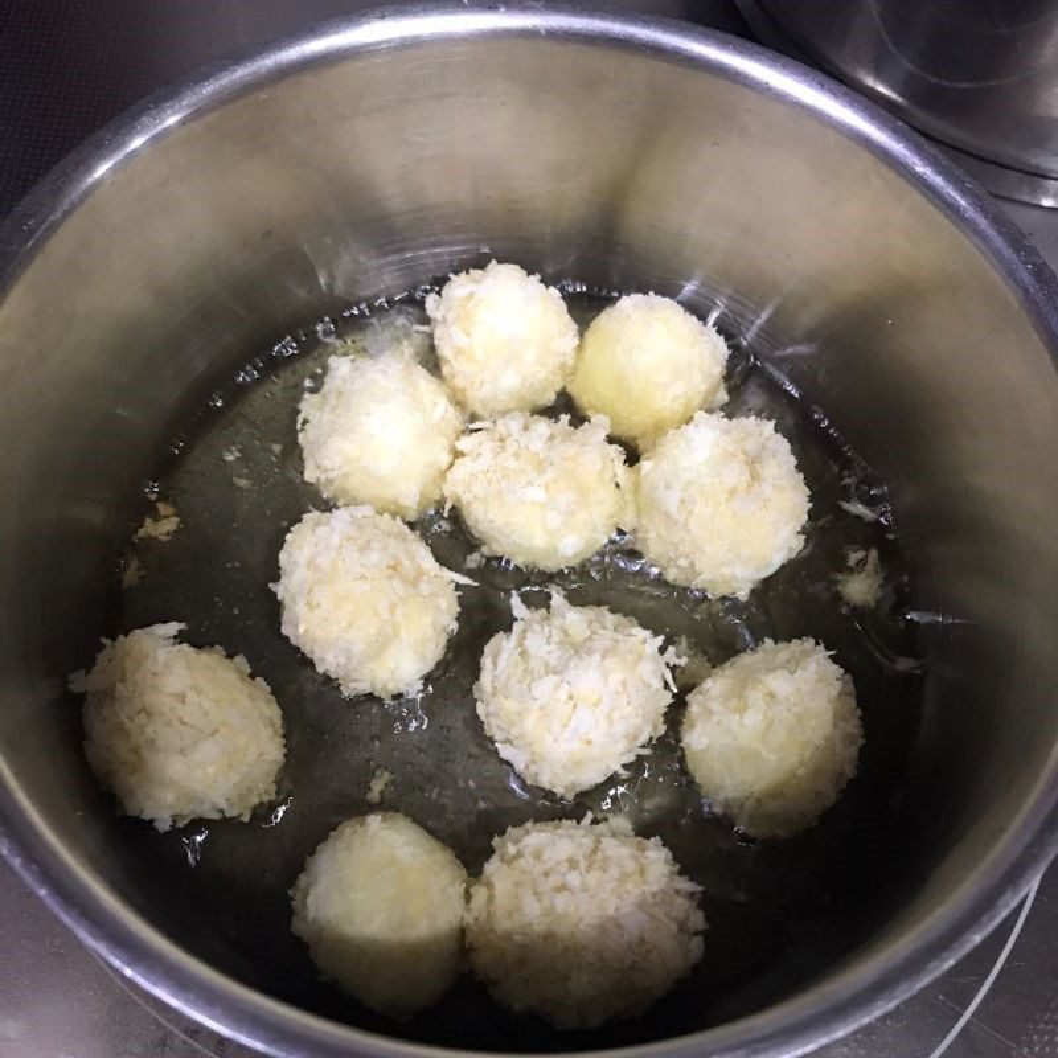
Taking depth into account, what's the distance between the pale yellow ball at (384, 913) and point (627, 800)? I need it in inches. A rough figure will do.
2 inches.
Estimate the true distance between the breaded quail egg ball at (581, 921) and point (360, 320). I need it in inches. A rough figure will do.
6 inches.
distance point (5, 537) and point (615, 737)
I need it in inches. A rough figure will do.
5 inches.
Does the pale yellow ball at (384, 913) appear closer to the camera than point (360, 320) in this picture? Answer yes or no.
Yes.
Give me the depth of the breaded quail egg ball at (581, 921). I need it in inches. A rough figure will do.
11 inches.
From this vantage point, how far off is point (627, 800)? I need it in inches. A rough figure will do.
12 inches.
